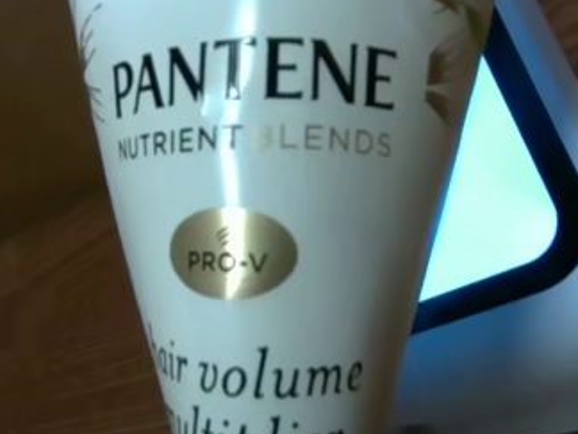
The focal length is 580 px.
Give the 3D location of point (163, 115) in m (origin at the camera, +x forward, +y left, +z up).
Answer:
(0.055, 0.012, 0.010)

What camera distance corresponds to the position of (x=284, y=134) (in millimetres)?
53

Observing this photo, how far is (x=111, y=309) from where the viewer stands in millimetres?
305

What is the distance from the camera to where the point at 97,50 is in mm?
60

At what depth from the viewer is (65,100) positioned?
0.277 m

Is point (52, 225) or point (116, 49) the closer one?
point (116, 49)

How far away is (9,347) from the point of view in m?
0.356

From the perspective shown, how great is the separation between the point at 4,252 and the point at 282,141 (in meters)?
0.405

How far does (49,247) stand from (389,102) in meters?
0.353

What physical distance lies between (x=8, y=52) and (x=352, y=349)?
24.4 cm

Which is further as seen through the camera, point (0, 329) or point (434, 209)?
point (0, 329)

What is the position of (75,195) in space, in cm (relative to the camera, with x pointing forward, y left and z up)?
(35.8, 13.4, 1.3)

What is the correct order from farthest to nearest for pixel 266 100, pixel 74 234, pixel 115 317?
pixel 74 234 → pixel 115 317 → pixel 266 100

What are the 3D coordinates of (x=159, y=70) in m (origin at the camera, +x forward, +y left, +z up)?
(0.055, 0.012, 0.014)

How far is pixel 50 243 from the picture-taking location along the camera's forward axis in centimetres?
36.6

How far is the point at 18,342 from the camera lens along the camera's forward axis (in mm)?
353

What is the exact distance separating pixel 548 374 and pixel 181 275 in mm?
110

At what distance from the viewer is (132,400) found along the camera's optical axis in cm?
27.3

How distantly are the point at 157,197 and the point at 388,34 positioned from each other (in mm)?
27

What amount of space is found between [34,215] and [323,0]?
14.58 inches

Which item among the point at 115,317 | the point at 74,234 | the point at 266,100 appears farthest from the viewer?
the point at 74,234

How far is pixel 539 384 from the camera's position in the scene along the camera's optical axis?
0.451 feet
